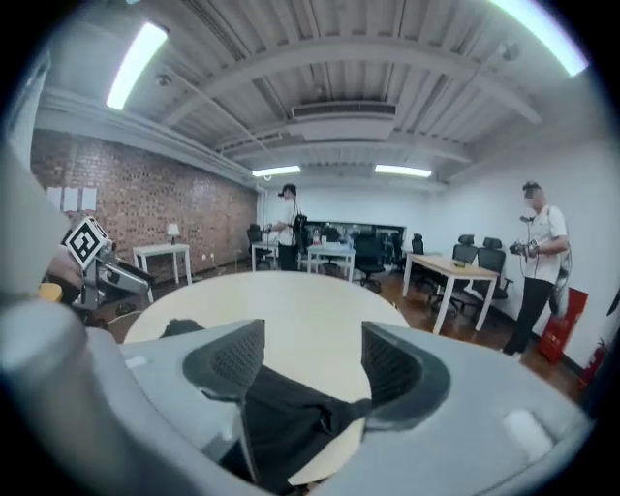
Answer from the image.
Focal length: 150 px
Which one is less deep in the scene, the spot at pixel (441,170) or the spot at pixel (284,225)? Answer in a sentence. From the camera's viewpoint, the closer of the spot at pixel (441,170) and the spot at pixel (284,225) is the spot at pixel (284,225).
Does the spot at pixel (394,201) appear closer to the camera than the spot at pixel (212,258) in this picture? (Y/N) N
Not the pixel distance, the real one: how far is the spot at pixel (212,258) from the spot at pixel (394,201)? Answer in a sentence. The Euclidean distance from the spot at pixel (212,258) to the spot at pixel (394,201) measures 507 cm.
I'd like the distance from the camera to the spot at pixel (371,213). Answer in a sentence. The camera sees the spot at pixel (371,213) at a depth of 400 cm.
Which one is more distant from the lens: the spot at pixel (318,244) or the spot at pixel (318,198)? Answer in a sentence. As for the spot at pixel (318,244) and the spot at pixel (318,198), the farther away is the spot at pixel (318,198).
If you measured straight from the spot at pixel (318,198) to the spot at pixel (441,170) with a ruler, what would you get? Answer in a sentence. The vector from the spot at pixel (318,198) to the spot at pixel (441,170) has a length of 358 cm.
